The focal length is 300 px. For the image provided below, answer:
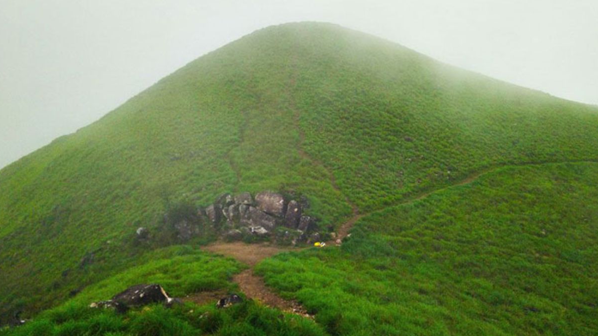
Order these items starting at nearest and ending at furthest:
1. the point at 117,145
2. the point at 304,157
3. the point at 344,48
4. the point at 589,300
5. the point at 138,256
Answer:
1. the point at 589,300
2. the point at 138,256
3. the point at 304,157
4. the point at 117,145
5. the point at 344,48

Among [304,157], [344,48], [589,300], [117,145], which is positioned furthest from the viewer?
[344,48]

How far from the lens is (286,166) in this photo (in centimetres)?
3024

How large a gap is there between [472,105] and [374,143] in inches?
923

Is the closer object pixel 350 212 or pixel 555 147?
pixel 350 212

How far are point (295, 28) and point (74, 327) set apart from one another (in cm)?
6933

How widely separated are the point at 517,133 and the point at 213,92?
44.5 metres

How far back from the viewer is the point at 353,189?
28146 mm

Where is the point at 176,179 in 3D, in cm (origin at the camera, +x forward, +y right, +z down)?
(2956, -1199, 116)

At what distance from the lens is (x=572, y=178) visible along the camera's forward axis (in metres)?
30.4

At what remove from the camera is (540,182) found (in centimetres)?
2945

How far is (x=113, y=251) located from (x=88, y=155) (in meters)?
21.4

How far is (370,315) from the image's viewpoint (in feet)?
37.8

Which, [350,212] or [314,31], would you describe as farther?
[314,31]

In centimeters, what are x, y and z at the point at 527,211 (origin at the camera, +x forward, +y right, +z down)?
(2471, 1948, 371)

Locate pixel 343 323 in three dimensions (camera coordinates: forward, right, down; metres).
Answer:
(10.33, 1.58, 5.47)

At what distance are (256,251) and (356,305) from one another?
9432 mm

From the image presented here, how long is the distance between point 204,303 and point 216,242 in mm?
10396

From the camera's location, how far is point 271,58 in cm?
5543

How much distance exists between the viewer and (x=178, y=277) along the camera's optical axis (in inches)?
595

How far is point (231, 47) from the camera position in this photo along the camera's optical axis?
62.3 metres

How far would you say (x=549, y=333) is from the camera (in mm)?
13395

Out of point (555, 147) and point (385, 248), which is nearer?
point (385, 248)
